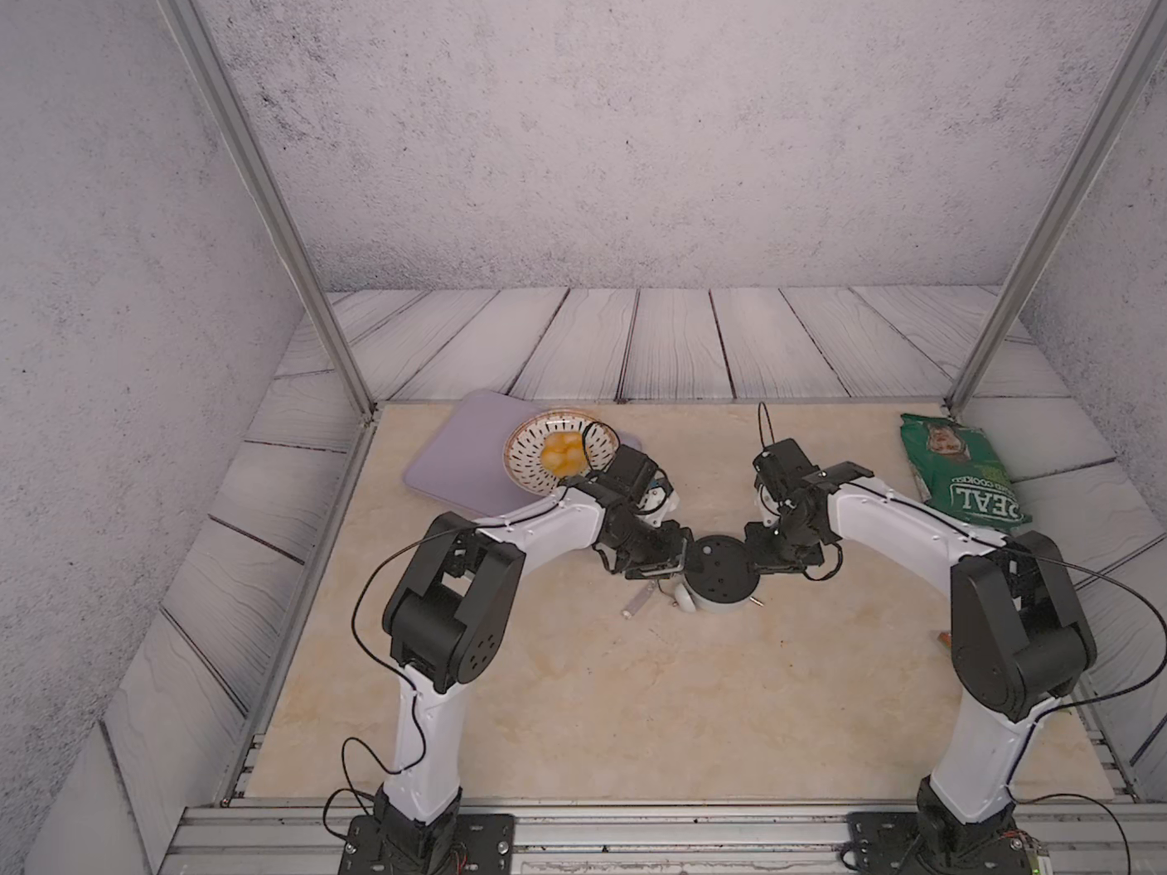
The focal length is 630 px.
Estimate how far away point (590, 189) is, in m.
0.953
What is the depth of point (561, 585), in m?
0.982
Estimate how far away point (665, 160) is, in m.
0.918
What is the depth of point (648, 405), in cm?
125.2
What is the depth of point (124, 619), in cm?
67.5
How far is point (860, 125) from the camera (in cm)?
88.2
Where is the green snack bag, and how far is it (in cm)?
(962, 475), 106.0 cm
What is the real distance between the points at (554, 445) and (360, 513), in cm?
35.2
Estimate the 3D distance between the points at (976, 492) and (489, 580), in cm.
85.7
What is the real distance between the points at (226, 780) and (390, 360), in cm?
71.4
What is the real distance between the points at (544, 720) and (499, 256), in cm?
71.8
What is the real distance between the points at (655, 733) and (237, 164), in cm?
97.9
